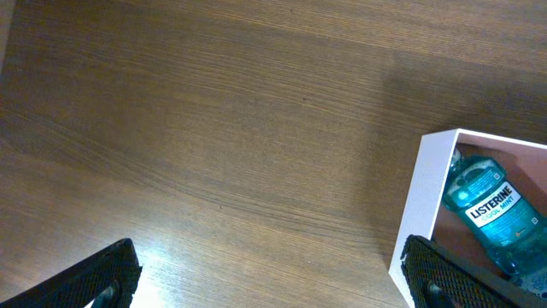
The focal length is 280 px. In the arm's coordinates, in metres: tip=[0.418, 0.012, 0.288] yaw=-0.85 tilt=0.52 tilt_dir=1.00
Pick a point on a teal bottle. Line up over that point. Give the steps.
Teal bottle: pixel (494, 210)
Where the gripper would land: (306, 187)
Gap right in the image ≈ 0.219 m
Gap up in the image ≈ -0.018 m
Image right, in the arm's axes = (cos(yaw), sin(yaw)) = (cos(-0.85), sin(-0.85)) = (0.660, -0.751)
Image up, in the arm's axes = (-sin(yaw), cos(yaw)) = (0.751, 0.660)
Move = gap right · image right + gap up · image up = 0.219 · (0.660, -0.751) + (-0.018) · (0.751, 0.660) = (0.131, -0.176) m
Target = tip + move = (0.418, 0.012) + (0.131, -0.176) = (0.549, -0.164) m
Distance to move = √(0.131² + (-0.176)²) = 0.219 m
Lined up already (within 0.02 m)? 0.219 ≥ 0.02, so no
